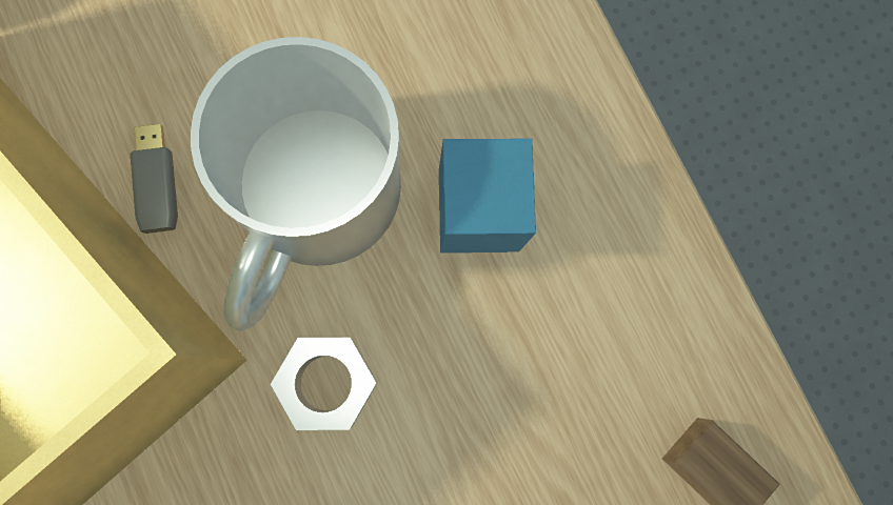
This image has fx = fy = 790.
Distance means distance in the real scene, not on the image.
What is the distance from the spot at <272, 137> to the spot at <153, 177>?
Approx. 2.2 in.
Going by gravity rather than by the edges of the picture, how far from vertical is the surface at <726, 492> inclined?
Approx. 90 deg.
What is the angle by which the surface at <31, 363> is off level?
Approx. 0 deg.
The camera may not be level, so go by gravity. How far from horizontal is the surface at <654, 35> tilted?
Approx. 0 deg.
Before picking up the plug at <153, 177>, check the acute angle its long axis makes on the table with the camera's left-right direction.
Approx. 82 deg.
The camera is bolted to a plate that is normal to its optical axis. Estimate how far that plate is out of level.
Approx. 9 deg.
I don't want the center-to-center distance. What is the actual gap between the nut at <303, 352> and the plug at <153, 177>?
Approx. 3.1 in.
